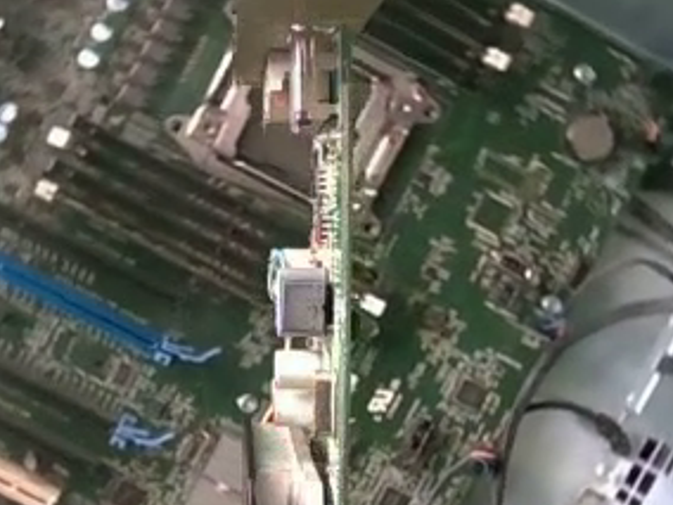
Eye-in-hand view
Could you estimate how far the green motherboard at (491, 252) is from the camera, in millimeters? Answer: I'd say 417mm.
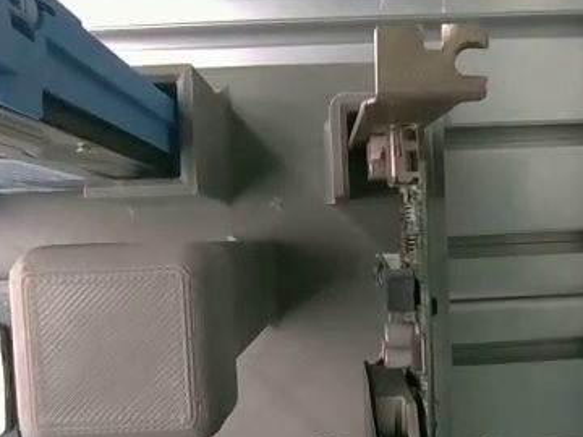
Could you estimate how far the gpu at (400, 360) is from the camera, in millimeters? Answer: I'd say 157mm.
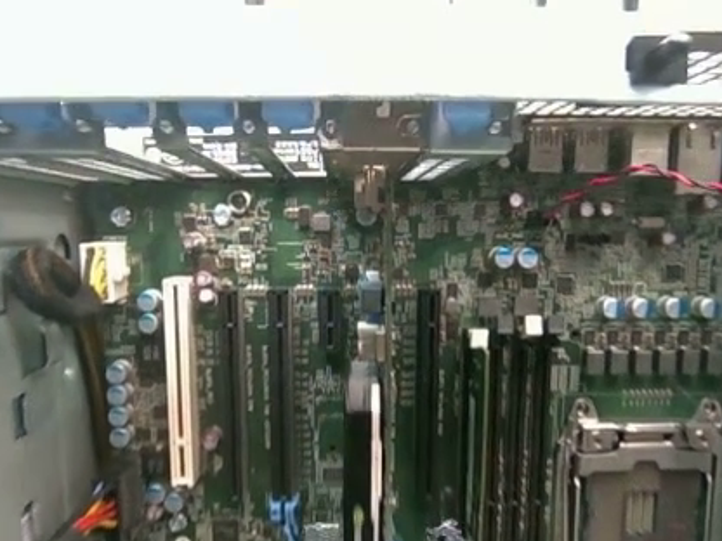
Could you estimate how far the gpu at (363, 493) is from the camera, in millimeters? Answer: I'd say 204mm.
